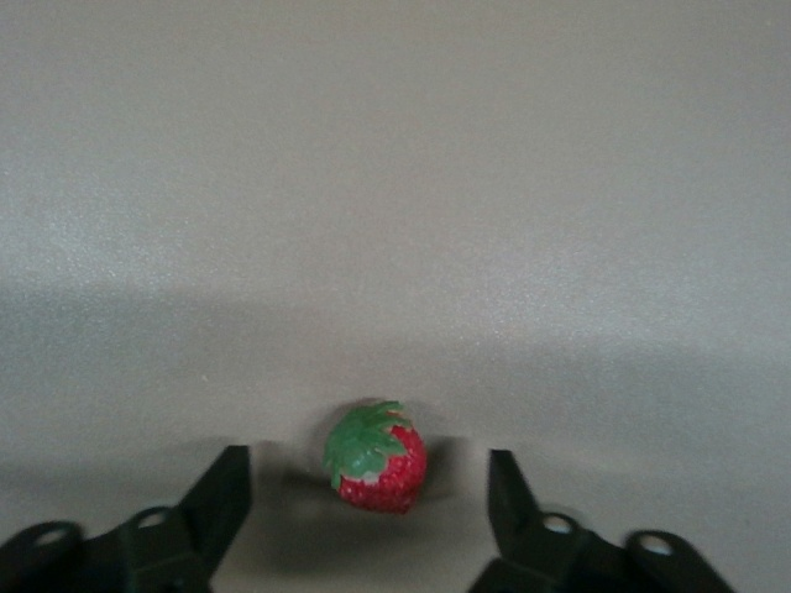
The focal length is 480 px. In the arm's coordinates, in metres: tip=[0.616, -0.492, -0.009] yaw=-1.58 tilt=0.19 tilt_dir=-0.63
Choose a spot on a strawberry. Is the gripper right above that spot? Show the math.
Strawberry: at (375, 451)
Where the gripper would land: (369, 482)
Gap right in the picture: about 0.001 m
Gap up in the picture: about 0.017 m
Picture right, in the arm's axes = (cos(yaw), sin(yaw)) = (cos(-1.58), sin(-1.58)) = (-0.009, -1.000)
Picture up, in the arm's axes = (-sin(yaw), cos(yaw)) = (1.000, -0.009)
Move = gap right * picture right + gap up * picture up = 0.001 * (-0.009, -1.000) + 0.017 * (1.000, -0.009) = (0.017, -0.001) m
Target = tip + move = (0.616, -0.492) + (0.017, -0.001) = (0.633, -0.493) m
Distance to move = sqrt(0.017^2 + (-0.001)^2) = 0.017 m
Lined up (within 0.02 m)? 0.017 < 0.02, so yes
